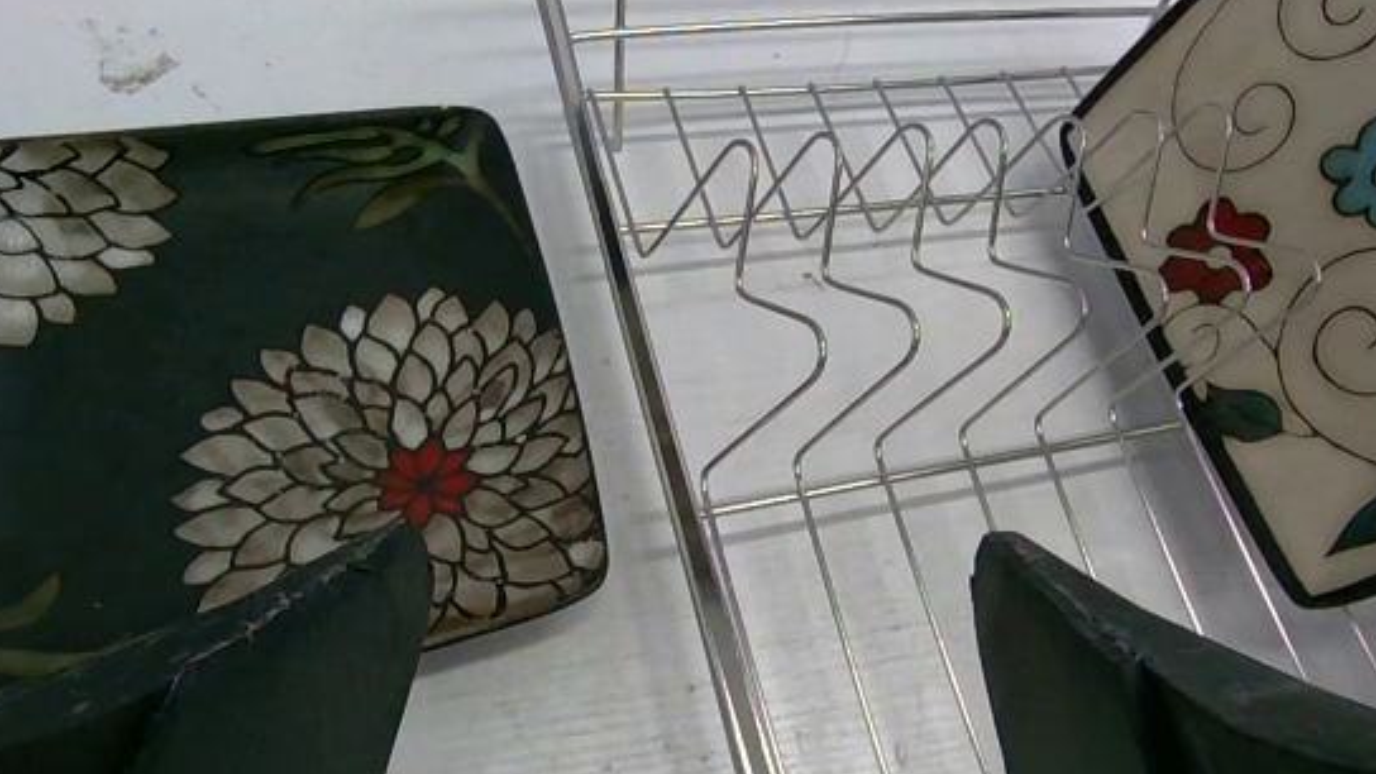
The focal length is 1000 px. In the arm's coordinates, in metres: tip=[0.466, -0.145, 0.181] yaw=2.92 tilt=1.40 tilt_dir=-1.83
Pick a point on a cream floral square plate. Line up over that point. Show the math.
Cream floral square plate: at (1354, 292)
Spot straight below the gripper: (595, 765)
Gap right in the image ≈ 0.221 m
Gap up in the image ≈ 0.137 m
Image right, in the arm's axes = (cos(yaw), sin(yaw)) = (cos(2.92), sin(2.92)) = (-0.976, 0.220)
Image up, in the arm's axes = (-sin(yaw), cos(yaw)) = (-0.220, -0.976)
Move = gap right × image right + gap up × image up = 0.221 × (-0.976, 0.220) + 0.137 × (-0.220, -0.976) = (-0.246, -0.085) m
Target = tip + move = (0.466, -0.145) + (-0.246, -0.085) = (0.220, -0.230) m
Distance to move = √((-0.246)² + (-0.085)²) = 0.260 m
Lined up already (within 0.02 m)? 0.260 ≥ 0.02, so no
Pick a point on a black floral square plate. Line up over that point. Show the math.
Black floral square plate: at (249, 342)
Spot straight below the gripper: (595, 765)
Gap right in the image ≈ -0.123 m
Gap up in the image ≈ 0.124 m
Image right, in the arm's axes = (cos(yaw), sin(yaw)) = (cos(2.92), sin(2.92)) = (-0.976, 0.220)
Image up, in the arm's axes = (-sin(yaw), cos(yaw)) = (-0.220, -0.976)
Move = gap right × image right + gap up × image up = -0.123 × (-0.976, 0.220) + 0.124 × (-0.220, -0.976) = (0.093, -0.148) m
Target = tip + move = (0.466, -0.145) + (0.093, -0.148) = (0.559, -0.293) m
Distance to move = √(0.093² + (-0.148)²) = 0.175 m
Lined up already (within 0.02 m)? 0.175 ≥ 0.02, so no
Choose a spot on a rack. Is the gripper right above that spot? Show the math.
Rack: at (939, 423)
Spot straight below the gripper: (595, 765)
Gap right in the image ≈ 0.116 m
Gap up in the image ≈ 0.127 m
Image right, in the arm's axes = (cos(yaw), sin(yaw)) = (cos(2.92), sin(2.92)) = (-0.976, 0.220)
Image up, in the arm's axes = (-sin(yaw), cos(yaw)) = (-0.220, -0.976)
Move = gap right × image right + gap up × image up = 0.116 × (-0.976, 0.220) + 0.127 × (-0.220, -0.976) = (-0.141, -0.098) m
Target = tip + move = (0.466, -0.145) + (-0.141, -0.098) = (0.325, -0.243) m
Distance to move = √((-0.141)² + (-0.098)²) = 0.172 m
Lined up (within 0.02 m)? 0.172 ≥ 0.02, so no
